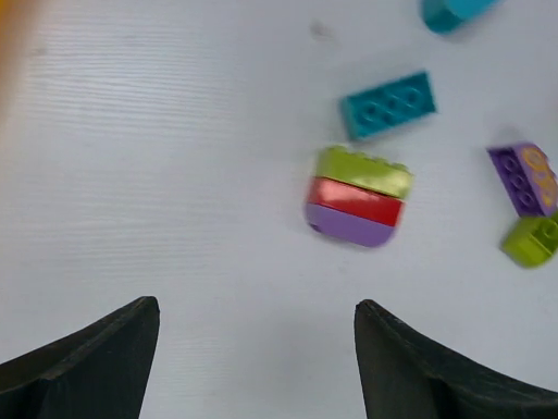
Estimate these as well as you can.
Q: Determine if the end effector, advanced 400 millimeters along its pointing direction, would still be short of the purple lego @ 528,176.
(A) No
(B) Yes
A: A
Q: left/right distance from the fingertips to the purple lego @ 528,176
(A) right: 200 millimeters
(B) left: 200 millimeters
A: A
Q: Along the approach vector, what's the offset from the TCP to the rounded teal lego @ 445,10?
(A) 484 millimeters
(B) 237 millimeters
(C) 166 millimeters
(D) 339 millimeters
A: B
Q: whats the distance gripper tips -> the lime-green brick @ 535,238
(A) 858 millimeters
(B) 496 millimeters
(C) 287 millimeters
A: C
